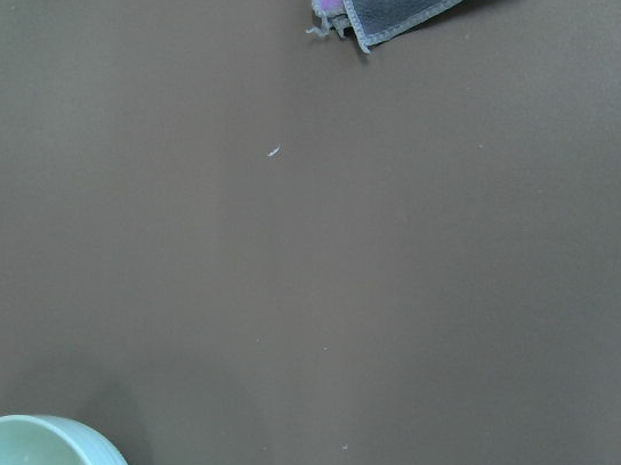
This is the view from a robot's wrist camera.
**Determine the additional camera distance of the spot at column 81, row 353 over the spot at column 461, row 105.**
69 mm

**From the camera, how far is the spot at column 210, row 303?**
336 mm

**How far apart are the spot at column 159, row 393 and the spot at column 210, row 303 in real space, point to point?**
68 mm

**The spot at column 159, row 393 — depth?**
341 mm

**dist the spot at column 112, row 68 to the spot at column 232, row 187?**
136 mm

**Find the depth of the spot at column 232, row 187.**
341 mm

